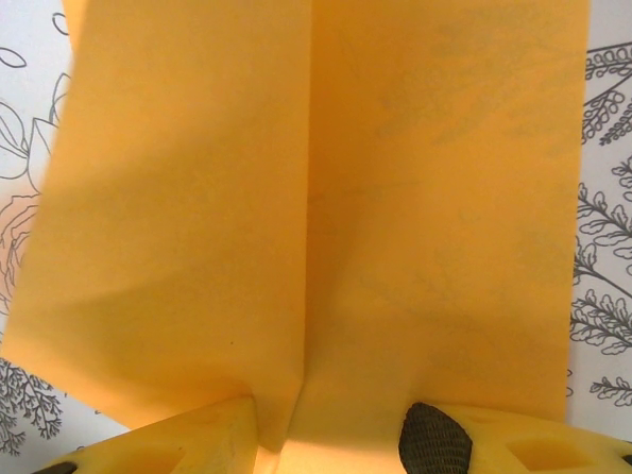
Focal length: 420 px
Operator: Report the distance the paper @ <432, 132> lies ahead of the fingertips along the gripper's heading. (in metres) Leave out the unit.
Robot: 0.007
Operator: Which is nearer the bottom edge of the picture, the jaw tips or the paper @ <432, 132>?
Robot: the jaw tips
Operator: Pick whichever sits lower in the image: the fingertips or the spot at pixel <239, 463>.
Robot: the spot at pixel <239, 463>
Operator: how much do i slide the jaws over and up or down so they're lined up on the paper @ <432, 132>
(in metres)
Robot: 0.015 right, 0.060 up
